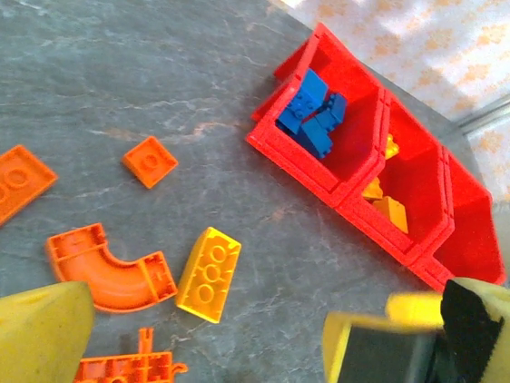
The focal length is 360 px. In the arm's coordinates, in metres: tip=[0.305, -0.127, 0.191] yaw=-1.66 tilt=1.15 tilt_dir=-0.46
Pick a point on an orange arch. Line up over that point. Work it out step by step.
Orange arch: pixel (124, 287)
Going straight down, the gripper lands at: (82, 351)
Offset right in the picture ≈ 0.014 m
Offset up in the picture ≈ 0.037 m
Picture right, in the arm's axes = (cos(yaw), sin(yaw)) = (cos(-1.66), sin(-1.66)) = (-0.089, -0.996)
Picture up, in the arm's axes = (-sin(yaw), cos(yaw)) = (0.996, -0.089)
Move = offset right × picture right + offset up × picture up = 0.014 × (-0.089, -0.996) + 0.037 × (0.996, -0.089) = (0.036, -0.017) m
New position = tip + move = (0.305, -0.127) + (0.036, -0.017) = (0.341, -0.144) m
Length of the move = √(0.036² + (-0.017)²) = 0.040 m
Already lined up (within 0.02 m)? 0.040 ≥ 0.02, so no
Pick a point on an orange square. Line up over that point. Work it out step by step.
Orange square: pixel (149, 160)
Going straight down, the gripper lands at: (82, 351)
Offset right in the picture ≈ 0.014 m
Offset up in the picture ≈ 0.138 m
Picture right, in the arm's axes = (cos(yaw), sin(yaw)) = (cos(-1.66), sin(-1.66)) = (-0.089, -0.996)
Picture up, in the arm's axes = (-sin(yaw), cos(yaw)) = (0.996, -0.089)
Move = offset right × picture right + offset up × picture up = 0.014 × (-0.089, -0.996) + 0.138 × (0.996, -0.089) = (0.136, -0.026) m
New position = tip + move = (0.305, -0.127) + (0.136, -0.026) = (0.441, -0.153) m
Length of the move = √(0.136² + (-0.026)²) = 0.138 m
Already lined up (within 0.02 m)? 0.138 ≥ 0.02, so no
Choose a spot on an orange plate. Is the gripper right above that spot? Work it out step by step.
Orange plate: pixel (12, 181)
Going straight down, the gripper lands at: (82, 351)
Offset right in the picture ≈ -0.067 m
Offset up in the picture ≈ 0.090 m
Picture right, in the arm's axes = (cos(yaw), sin(yaw)) = (cos(-1.66), sin(-1.66)) = (-0.089, -0.996)
Picture up, in the arm's axes = (-sin(yaw), cos(yaw)) = (0.996, -0.089)
Move = offset right × picture right + offset up × picture up = -0.067 × (-0.089, -0.996) + 0.090 × (0.996, -0.089) = (0.096, 0.059) m
New position = tip + move = (0.305, -0.127) + (0.096, 0.059) = (0.401, -0.068) m
Length of the move = √(0.096² + 0.059²) = 0.113 m
Lined up (within 0.02 m)? 0.113 ≥ 0.02, so no
